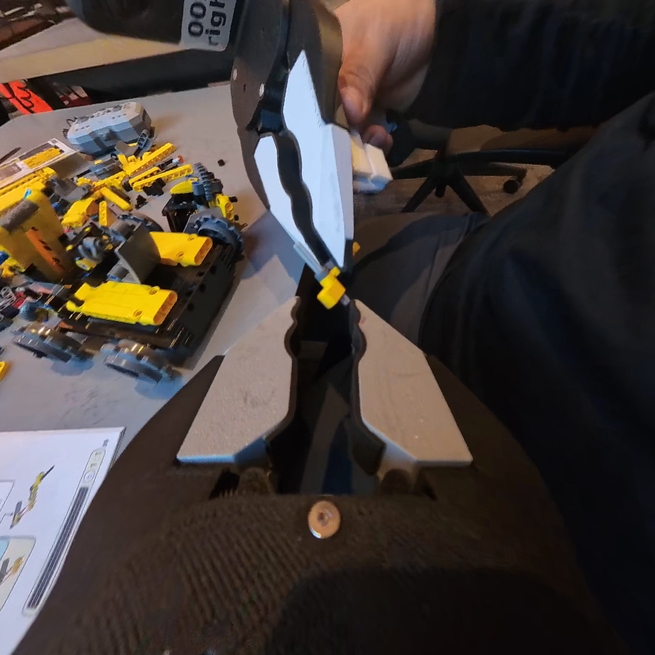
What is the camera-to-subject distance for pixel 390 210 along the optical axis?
47.16 inches

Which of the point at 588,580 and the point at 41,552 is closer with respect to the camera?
the point at 588,580

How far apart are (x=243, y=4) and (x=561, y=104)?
0.246 m

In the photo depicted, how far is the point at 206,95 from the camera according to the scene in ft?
1.513

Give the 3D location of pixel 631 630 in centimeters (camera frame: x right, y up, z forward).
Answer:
(11.3, -11.3, 10.2)

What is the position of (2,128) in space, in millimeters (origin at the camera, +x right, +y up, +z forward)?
(-663, 406, 561)

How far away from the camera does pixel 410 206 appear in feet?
3.487

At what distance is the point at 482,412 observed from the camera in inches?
2.93

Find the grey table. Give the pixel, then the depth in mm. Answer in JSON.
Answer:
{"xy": [88, 397], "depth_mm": 184}

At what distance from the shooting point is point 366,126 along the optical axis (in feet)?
0.634

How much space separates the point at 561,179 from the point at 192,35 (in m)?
0.224

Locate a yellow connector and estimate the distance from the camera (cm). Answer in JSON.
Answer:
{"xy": [331, 288], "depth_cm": 13.6}

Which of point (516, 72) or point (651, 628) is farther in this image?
point (516, 72)

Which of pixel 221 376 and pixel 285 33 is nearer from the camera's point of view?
pixel 221 376

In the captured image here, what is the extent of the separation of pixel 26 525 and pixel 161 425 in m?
0.160

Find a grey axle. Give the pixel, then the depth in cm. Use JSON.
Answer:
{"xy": [310, 257], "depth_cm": 13.9}

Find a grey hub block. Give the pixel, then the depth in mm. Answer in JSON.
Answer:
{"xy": [106, 124], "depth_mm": 373}

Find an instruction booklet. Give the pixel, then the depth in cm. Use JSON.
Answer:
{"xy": [53, 496], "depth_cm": 15.2}

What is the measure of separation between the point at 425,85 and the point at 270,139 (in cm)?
13.1

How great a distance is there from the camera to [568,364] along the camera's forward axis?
123 mm

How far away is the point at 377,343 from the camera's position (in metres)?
0.100

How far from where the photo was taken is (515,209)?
7.73 inches
